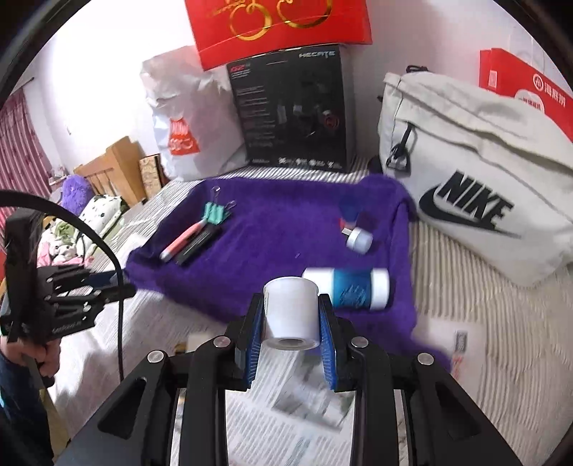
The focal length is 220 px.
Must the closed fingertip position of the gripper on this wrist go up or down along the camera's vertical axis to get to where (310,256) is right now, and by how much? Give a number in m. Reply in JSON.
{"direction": "up", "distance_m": 0.022}

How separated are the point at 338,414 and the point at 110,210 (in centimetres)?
134.2

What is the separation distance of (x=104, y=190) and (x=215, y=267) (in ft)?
4.686

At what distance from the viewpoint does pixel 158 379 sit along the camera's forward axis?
0.171 feet

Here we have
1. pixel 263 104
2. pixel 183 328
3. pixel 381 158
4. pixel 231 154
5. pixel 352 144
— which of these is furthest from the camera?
pixel 231 154

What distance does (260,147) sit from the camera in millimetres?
412

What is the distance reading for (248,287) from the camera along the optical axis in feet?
0.765

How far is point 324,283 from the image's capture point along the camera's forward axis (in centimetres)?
18.2

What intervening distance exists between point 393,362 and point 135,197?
1.048m

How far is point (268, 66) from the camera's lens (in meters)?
0.276

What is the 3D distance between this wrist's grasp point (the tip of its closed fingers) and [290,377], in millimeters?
86

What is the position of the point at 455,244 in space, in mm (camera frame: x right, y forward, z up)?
(216, 231, -1)

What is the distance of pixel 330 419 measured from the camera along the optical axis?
0.132 meters

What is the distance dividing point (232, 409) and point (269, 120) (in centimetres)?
42.6

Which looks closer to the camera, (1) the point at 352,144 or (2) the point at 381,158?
(2) the point at 381,158

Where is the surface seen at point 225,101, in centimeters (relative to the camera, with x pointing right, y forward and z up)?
(-13.0, 35.9, 28.1)

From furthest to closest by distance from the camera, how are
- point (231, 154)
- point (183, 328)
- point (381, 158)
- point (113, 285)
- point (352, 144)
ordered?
point (231, 154) > point (352, 144) > point (381, 158) > point (183, 328) > point (113, 285)

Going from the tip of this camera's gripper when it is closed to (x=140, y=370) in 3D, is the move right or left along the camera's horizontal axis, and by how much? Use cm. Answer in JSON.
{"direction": "left", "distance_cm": 5.4}

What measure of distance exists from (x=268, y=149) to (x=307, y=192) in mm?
165

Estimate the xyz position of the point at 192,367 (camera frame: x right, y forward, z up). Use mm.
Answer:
(-34, 62, -43)

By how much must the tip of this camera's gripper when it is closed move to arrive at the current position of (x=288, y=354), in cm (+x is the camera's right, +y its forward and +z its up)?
(-0.4, 5.1, -6.3)

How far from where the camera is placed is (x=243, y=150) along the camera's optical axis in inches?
17.30

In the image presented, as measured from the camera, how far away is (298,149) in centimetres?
38.3

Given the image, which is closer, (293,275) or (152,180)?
(293,275)

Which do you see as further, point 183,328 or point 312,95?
point 312,95

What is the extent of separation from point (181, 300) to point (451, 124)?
14.82 inches

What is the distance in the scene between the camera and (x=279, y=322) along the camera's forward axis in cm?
9.6
